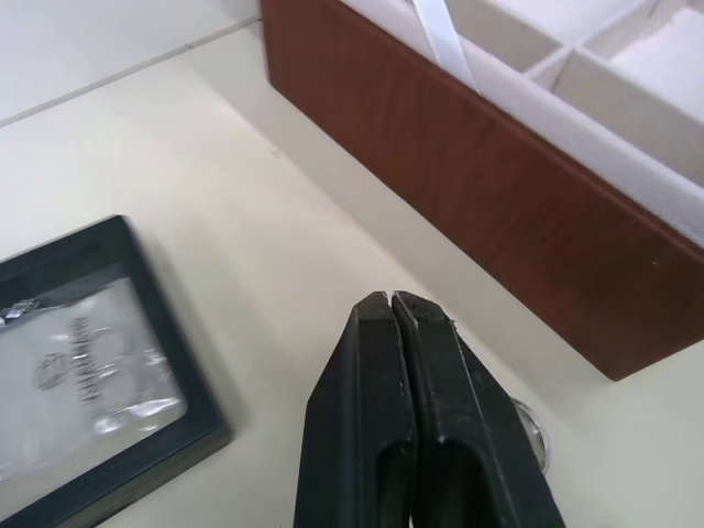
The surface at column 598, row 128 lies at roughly 0.089 meters from the camera.
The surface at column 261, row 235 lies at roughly 0.143 meters from the camera.
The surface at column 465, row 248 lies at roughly 0.140 meters from the camera.
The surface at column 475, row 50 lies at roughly 0.100 meters from the camera.
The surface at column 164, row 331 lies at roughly 0.105 meters from the camera.
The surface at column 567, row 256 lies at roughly 0.107 meters from the camera.
